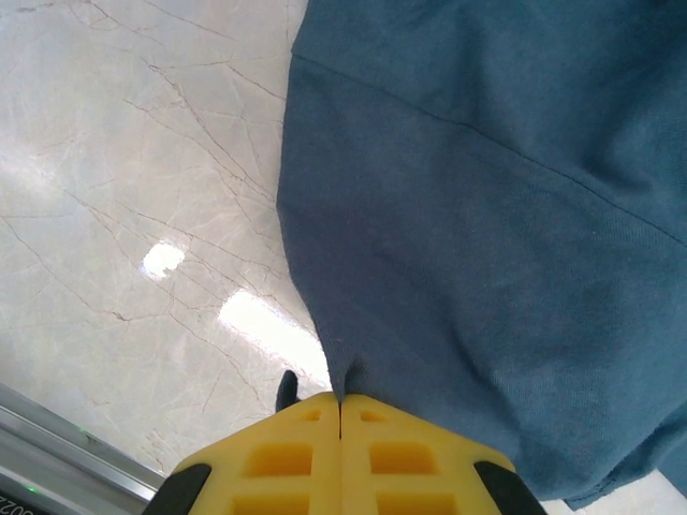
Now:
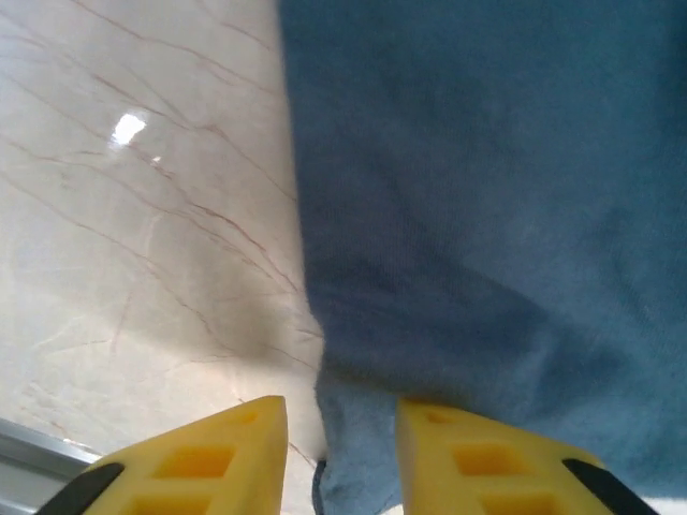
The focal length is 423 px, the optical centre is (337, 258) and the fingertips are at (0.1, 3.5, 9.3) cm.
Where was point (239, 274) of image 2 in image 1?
[276, 365]
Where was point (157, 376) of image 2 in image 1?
[224, 427]
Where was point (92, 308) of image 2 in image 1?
[197, 384]
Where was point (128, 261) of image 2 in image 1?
[221, 358]
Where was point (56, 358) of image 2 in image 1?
[170, 414]
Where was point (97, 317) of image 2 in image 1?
[199, 389]
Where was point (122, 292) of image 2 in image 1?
[215, 375]
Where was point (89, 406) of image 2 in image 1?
[181, 447]
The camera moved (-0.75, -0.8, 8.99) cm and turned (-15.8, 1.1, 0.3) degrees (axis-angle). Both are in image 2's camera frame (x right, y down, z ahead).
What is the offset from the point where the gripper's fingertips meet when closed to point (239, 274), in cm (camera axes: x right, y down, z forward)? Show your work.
Match in image 1: (276, 365)
Lens distortion: small
Without the rotation = (276, 365) rotated by (15.8, -1.1, -0.3) degrees = (270, 247)
Shift in x = 270 - 239 = 31 px
Pixels from centre = 270 - 337 = -67 px
Depth = (focal length × move right - pixels from centre × move ahead) / shift = (423 × (-0.75) - (-67) × 8.99) / 31 = (-317.25 - (-602.33)) / 31 = 285.08 / 31 = 9.2 cm
Right of the camera = (x - centre x) × depth / focal length = (239 - 337) × 9.2 / 423 = -2.1 cm
Down from the camera = (y - centre y) × depth / focal length = (274 - 258) × 9.2 / 423 = 0.3 cm
From the fingertips = (right, down, depth) - fingertips = (-2.1, 0.3, 9.2) - (0.1, 3.5, 9.3) = (-2.2, -3.2, -0.1) cm
Would closing now pinch that exact spot? no
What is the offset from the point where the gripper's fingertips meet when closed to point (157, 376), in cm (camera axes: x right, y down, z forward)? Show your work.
Match in image 1: (224, 427)
Lens distortion: small
Without the rotation = (224, 427) rotated by (15.8, -1.1, -0.3) degrees = (224, 303)
Shift in y = 303 - 376 = -73 px
Pixels from centre = 303 - 258 = 45 px
Depth = (focal length × move down - pixels from centre × move ahead) / shift = (423 × (-0.8) - 45 × 8.99) / (-73) = (-338.4 - 404.55) / (-73) = -742.95 / (-73) = 10.2 cm
Right of the camera = (x - centre x) × depth / focal length = (157 - 337) × 10.2 / 423 = -4.3 cm
Down from the camera = (y - centre y) × depth / focal length = (376 - 258) × 10.2 / 423 = 2.8 cm
From the fingertips = (right, down, depth) - fingertips = (-4.3, 2.8, 10.2) - (0.1, 3.5, 9.3) = (-4.4, -0.7, 0.9) cm
Would closing now pinch that exact spot? maybe
